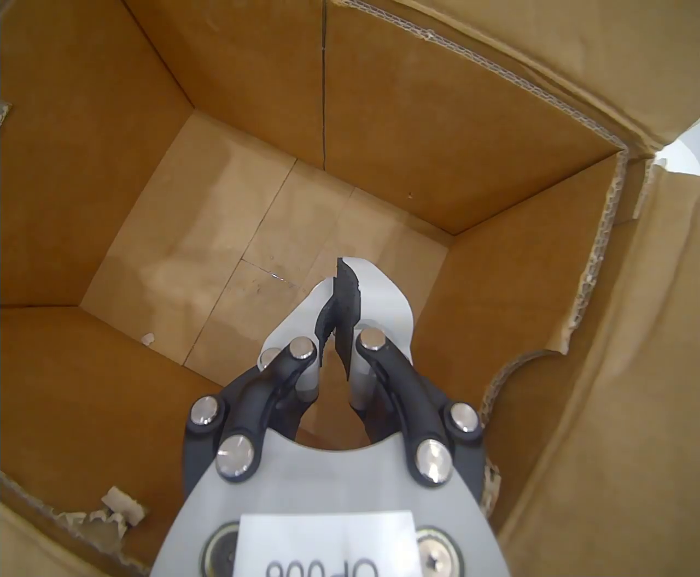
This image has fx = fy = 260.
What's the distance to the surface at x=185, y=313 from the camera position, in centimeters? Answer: 23
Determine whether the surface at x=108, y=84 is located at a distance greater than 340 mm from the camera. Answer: No.
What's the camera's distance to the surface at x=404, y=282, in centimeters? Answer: 24
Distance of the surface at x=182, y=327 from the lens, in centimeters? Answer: 23
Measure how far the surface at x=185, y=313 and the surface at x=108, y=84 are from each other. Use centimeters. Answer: 18
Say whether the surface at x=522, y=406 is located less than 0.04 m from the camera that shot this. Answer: No.
